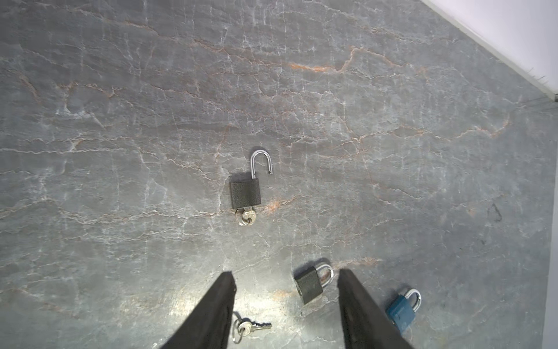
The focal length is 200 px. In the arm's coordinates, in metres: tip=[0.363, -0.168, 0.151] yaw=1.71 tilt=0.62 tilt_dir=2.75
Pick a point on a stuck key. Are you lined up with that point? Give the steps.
Stuck key: at (246, 217)
Going straight down, the gripper lands at: (238, 227)
Gap right in the image: about 0.008 m
Gap up in the image: about 0.011 m
Image right, in the arm's axes = (cos(yaw), sin(yaw)) = (cos(1.71), sin(1.71)) = (-0.139, 0.990)
Image up, in the arm's axes = (-sin(yaw), cos(yaw)) = (-0.990, -0.139)
Move = gap right * image right + gap up * image up = 0.008 * (-0.139, 0.990) + 0.011 * (-0.990, -0.139) = (-0.012, 0.006) m
New position = tip + move = (0.363, -0.168) + (-0.012, 0.006) = (0.351, -0.162) m
Distance to move = sqrt((-0.012)^2 + 0.006^2) = 0.013 m
Lined up (within 0.02 m)? 0.013 < 0.02, so yes
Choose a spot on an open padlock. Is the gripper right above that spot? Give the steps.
Open padlock: at (244, 194)
Going straight down, the gripper lands at: (238, 227)
Gap right in the image: about 0.004 m
Gap up in the image: about 0.036 m
Image right, in the arm's axes = (cos(yaw), sin(yaw)) = (cos(1.71), sin(1.71)) = (-0.139, 0.990)
Image up, in the arm's axes = (-sin(yaw), cos(yaw)) = (-0.990, -0.139)
Move = gap right * image right + gap up * image up = 0.004 * (-0.139, 0.990) + 0.036 * (-0.990, -0.139) = (-0.036, -0.001) m
New position = tip + move = (0.363, -0.168) + (-0.036, -0.001) = (0.327, -0.169) m
Distance to move = sqrt((-0.036)^2 + (-0.001)^2) = 0.036 m
Lined up (within 0.02 m)? 0.036 >= 0.02, so no
